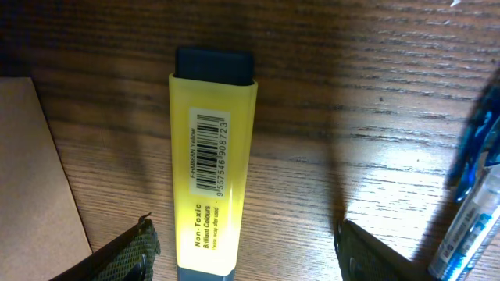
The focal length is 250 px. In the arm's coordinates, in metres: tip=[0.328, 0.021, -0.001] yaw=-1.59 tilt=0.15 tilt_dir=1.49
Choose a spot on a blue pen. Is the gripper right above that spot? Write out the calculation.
Blue pen: at (473, 230)
Going straight down, the gripper lands at: (251, 213)
Gap right in the image ≈ 0.075 m
Gap up in the image ≈ 0.009 m (measured parallel to the ground, though from here the point appears below the landing spot)
Image right, in the arm's axes = (cos(yaw), sin(yaw)) = (cos(-1.59), sin(-1.59)) = (-0.019, -1.000)
Image up, in the arm's axes = (-sin(yaw), cos(yaw)) = (1.000, -0.019)
Move = gap right × image right + gap up × image up = 0.075 × (-0.019, -1.000) + 0.009 × (1.000, -0.019) = (0.008, -0.075) m
Goal = tip + move = (0.328, 0.021) + (0.008, -0.075) = (0.336, -0.054) m
Distance to move = √(0.008² + (-0.075)²) = 0.075 m
Lined up (within 0.02 m)? 0.075 ≥ 0.02, so no
